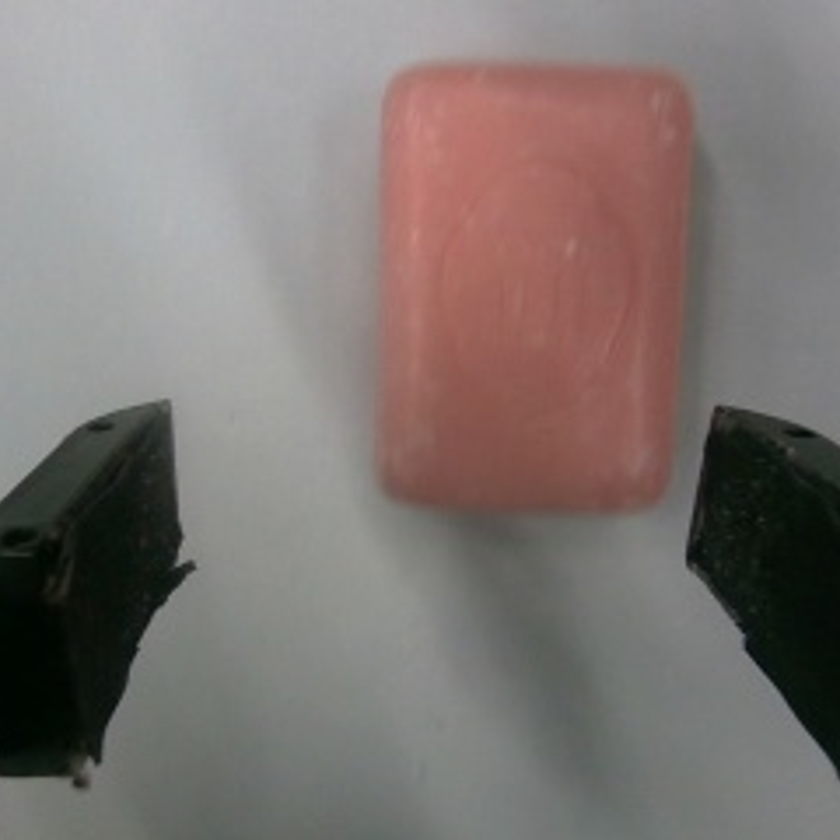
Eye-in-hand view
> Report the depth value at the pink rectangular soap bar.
0.126m
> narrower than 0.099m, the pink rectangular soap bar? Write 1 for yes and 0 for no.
1
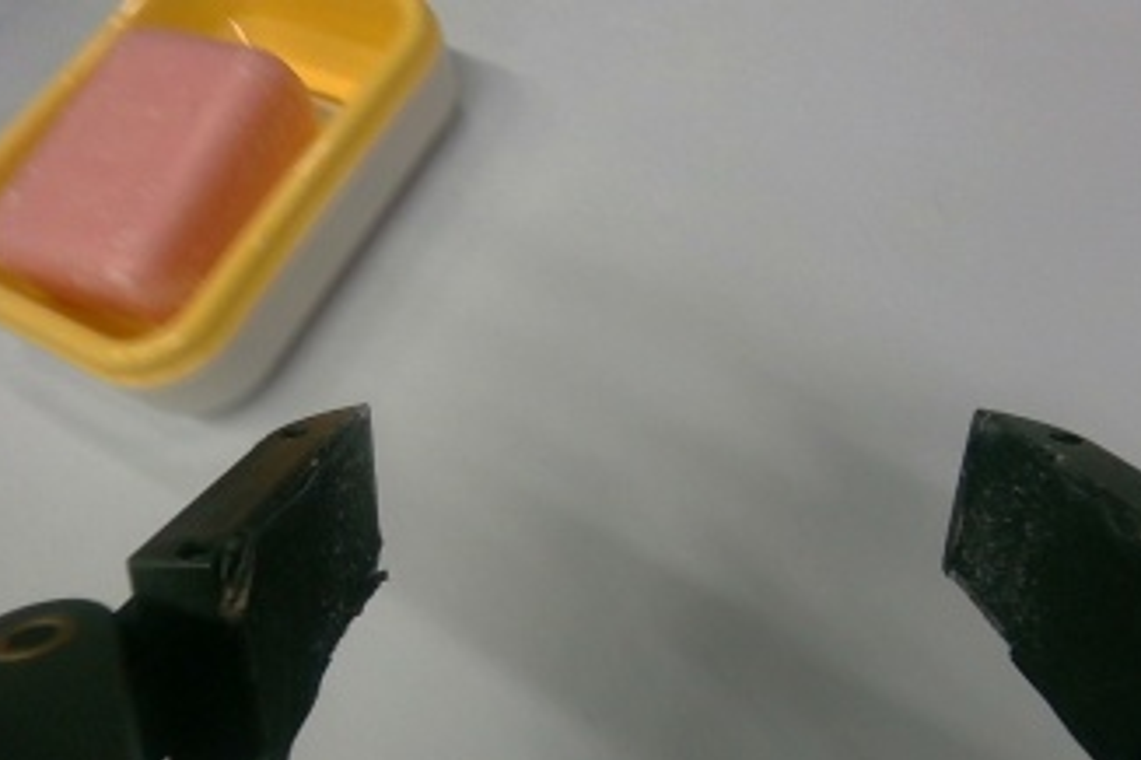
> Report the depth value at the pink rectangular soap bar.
0.183m
